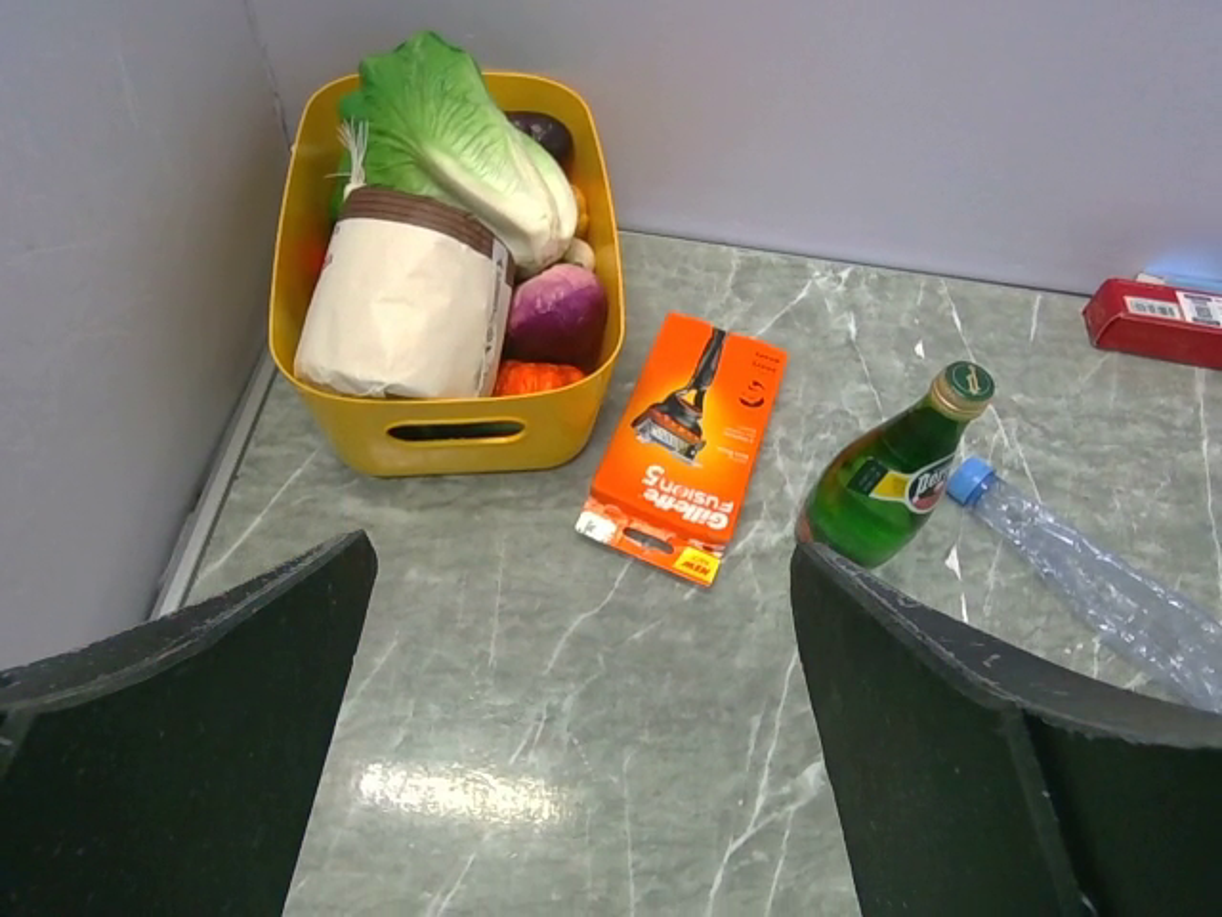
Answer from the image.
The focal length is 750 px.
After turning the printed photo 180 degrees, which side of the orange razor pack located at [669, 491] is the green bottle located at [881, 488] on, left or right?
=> Left.
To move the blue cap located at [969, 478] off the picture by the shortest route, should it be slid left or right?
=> Right.
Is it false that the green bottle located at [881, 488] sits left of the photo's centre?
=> Yes.
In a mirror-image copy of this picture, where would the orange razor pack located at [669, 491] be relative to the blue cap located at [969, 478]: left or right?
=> Right.
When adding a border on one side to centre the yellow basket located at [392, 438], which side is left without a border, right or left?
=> Right.
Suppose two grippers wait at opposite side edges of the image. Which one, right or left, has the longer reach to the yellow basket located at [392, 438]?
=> Right.
